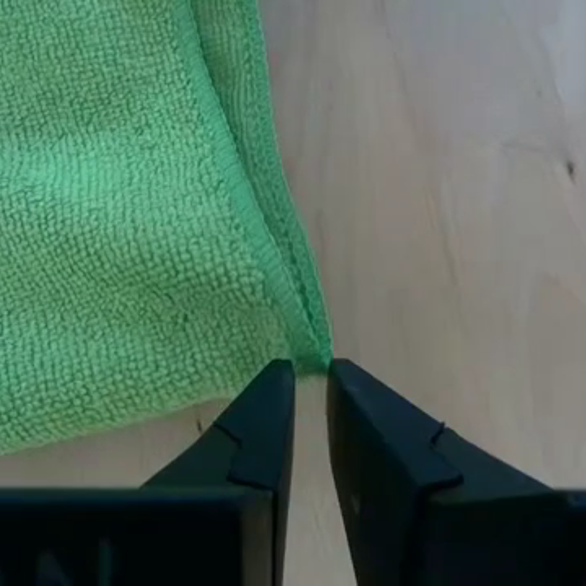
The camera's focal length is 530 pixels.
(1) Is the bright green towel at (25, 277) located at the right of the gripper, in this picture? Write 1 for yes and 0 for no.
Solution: 0
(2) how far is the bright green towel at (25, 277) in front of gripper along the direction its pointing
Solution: About 35 millimeters along the axis.
